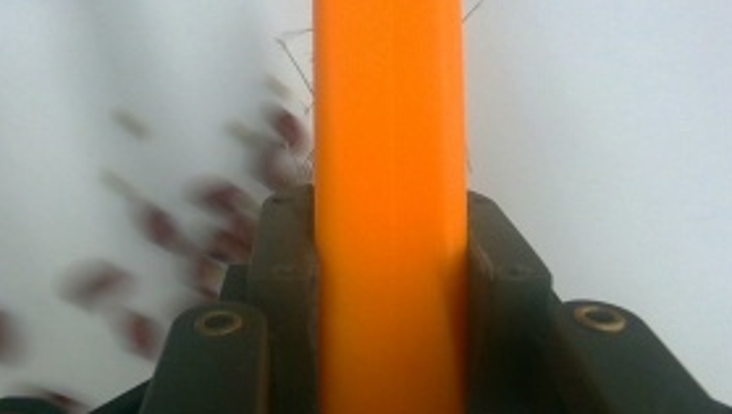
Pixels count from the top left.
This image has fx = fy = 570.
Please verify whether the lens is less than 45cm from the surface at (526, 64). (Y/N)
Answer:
Y
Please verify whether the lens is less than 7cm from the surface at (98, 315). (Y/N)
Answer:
N
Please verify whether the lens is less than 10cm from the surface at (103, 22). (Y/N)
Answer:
N
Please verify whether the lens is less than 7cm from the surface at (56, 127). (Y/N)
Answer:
N
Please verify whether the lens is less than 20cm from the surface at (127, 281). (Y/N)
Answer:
Y
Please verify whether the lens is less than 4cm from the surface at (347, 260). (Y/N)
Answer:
N
